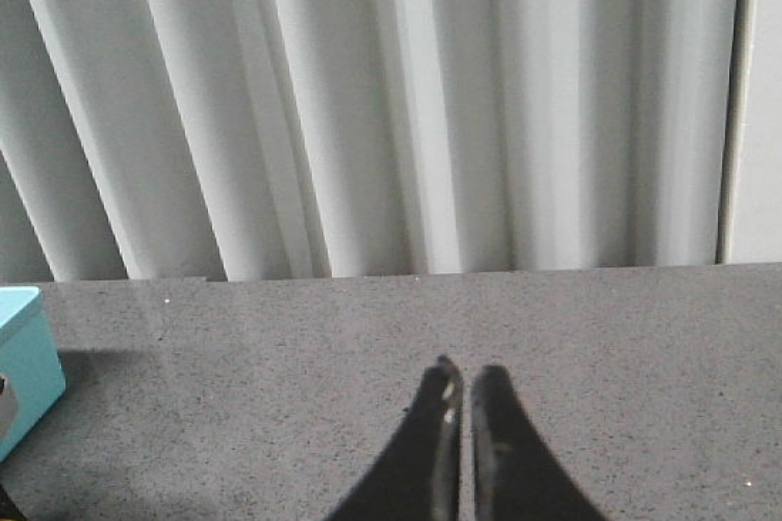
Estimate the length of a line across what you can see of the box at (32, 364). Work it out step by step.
Physical size ≈ 11.7 cm
Opposite edges: (32, 288), (32, 426)
Size in pixels = 426 - 288 = 138 px
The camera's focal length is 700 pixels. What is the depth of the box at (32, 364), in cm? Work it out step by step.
Depth = focal length × physical size / size in pixels = 700 × 11.7 / 138 = 59.3 cm
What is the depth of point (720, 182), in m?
0.693
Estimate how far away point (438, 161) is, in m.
0.706
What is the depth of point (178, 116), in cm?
73.7
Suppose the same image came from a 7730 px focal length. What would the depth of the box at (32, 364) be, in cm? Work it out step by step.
Depth = focal length × physical size / size in pixels = 7730 × 11.7 / 138 = 655.4 cm
